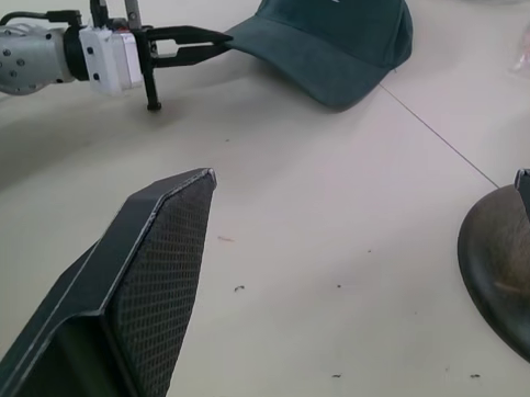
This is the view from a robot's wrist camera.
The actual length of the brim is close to 0.152 m.
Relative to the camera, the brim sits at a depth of 0.430 m.
